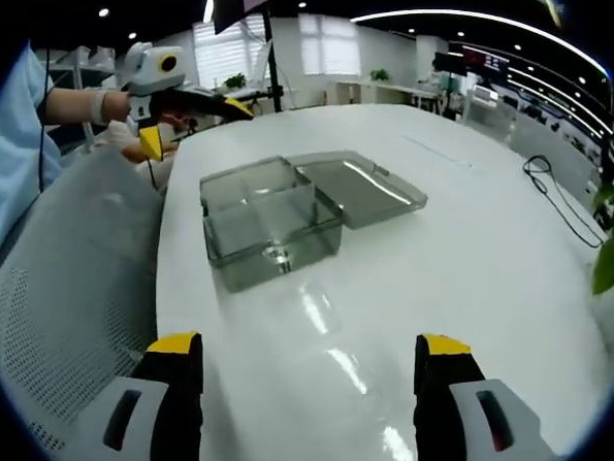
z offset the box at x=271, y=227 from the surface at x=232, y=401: 111 millimetres.
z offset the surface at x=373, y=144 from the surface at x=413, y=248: 238 millimetres.
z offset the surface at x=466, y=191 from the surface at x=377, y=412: 194 millimetres.
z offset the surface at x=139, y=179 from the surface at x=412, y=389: 176 millimetres.
